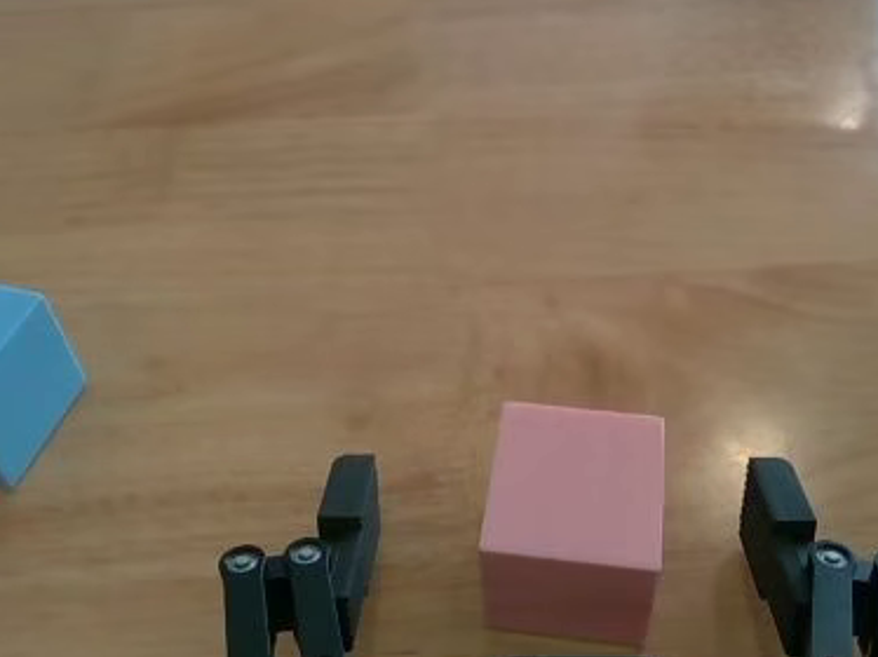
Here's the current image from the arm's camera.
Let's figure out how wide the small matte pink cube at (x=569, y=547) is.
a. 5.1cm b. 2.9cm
b.
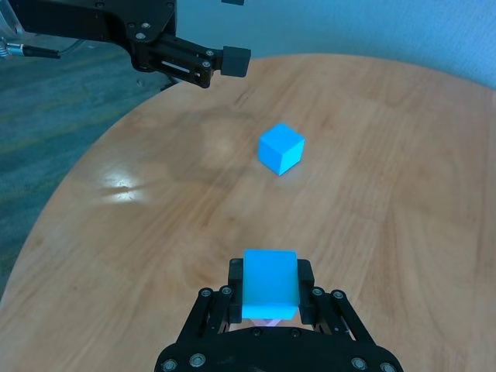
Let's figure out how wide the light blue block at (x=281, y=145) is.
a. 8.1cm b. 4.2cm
b.
